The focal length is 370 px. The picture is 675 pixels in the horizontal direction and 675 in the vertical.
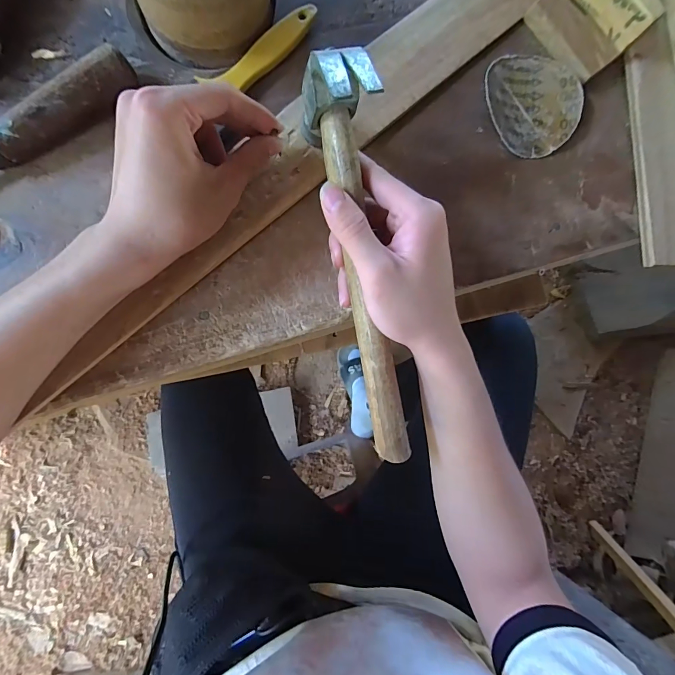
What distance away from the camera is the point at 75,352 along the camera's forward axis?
25.8 cm

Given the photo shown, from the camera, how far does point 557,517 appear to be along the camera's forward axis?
104.4 centimetres

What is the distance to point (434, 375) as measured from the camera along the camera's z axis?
26.3cm

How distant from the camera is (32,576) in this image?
38.00 inches

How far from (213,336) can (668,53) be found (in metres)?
0.479

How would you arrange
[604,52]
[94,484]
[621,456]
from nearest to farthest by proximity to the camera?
1. [604,52]
2. [94,484]
3. [621,456]

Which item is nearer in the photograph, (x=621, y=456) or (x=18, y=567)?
(x=18, y=567)

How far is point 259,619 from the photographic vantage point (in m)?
0.373

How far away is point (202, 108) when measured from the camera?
21.7cm

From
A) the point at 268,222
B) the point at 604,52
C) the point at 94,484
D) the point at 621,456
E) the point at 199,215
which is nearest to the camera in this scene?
the point at 199,215

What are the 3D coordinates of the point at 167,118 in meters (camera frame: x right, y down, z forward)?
(-0.096, -0.123, 0.206)

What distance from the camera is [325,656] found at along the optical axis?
0.308 meters

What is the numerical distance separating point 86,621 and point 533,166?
1360 mm

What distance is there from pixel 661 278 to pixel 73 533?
178.3 cm

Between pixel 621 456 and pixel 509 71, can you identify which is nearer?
pixel 509 71

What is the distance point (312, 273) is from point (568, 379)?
1092 mm

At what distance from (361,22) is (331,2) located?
0.096ft

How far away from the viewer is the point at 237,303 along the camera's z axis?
0.287m

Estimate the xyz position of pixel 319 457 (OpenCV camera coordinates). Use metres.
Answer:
(-0.049, 0.335, 1.023)

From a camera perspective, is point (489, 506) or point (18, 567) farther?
point (18, 567)

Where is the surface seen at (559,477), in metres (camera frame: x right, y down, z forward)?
(0.636, 0.401, 1.047)

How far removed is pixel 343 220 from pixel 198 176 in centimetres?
9.5

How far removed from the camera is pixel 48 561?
0.970 m
